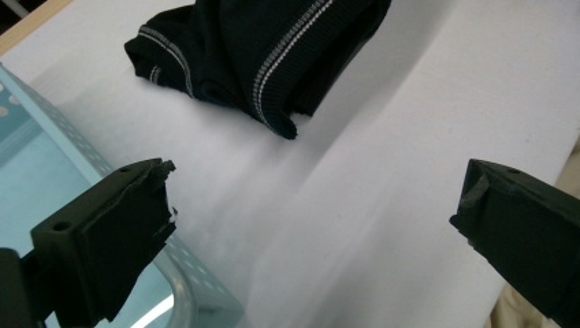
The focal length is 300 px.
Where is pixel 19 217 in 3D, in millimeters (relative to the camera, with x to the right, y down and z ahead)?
(-199, 39, 217)

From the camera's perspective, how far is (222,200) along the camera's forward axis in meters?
0.196

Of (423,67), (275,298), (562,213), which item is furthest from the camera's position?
(423,67)

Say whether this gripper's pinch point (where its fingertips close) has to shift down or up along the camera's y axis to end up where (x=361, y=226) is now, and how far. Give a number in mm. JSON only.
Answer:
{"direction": "down", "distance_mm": 29}

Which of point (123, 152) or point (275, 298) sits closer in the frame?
point (275, 298)

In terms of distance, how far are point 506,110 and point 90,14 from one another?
406 millimetres

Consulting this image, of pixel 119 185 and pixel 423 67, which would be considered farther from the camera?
pixel 423 67

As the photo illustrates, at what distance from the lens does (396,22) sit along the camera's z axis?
24.1 centimetres

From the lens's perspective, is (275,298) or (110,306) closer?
(110,306)

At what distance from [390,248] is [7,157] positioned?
0.303 m

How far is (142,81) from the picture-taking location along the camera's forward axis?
10.28 inches

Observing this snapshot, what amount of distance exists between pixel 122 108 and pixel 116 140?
32 millimetres

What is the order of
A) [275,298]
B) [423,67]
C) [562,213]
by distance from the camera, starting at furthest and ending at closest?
[423,67] > [275,298] > [562,213]

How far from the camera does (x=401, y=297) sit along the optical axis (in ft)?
0.502

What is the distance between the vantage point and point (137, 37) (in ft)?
0.808

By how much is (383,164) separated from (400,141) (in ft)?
0.067

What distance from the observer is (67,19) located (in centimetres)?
32.8

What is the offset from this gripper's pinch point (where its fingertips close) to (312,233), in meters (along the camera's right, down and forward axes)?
(0.004, 0.033, 0.062)

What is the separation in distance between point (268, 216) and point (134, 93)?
169 mm

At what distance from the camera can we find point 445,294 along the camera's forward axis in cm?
15.0

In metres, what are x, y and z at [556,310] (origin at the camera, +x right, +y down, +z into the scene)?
(0.058, 0.032, 0.065)

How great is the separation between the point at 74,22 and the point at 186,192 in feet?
0.883

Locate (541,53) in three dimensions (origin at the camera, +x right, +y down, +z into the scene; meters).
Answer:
(0.174, -0.077, 0.204)

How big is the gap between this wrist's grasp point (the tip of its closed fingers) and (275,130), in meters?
0.077

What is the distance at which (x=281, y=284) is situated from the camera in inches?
6.54

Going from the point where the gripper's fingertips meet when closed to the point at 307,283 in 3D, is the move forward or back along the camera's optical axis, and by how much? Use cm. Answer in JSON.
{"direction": "forward", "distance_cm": 5.1}

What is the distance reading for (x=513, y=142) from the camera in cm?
17.9
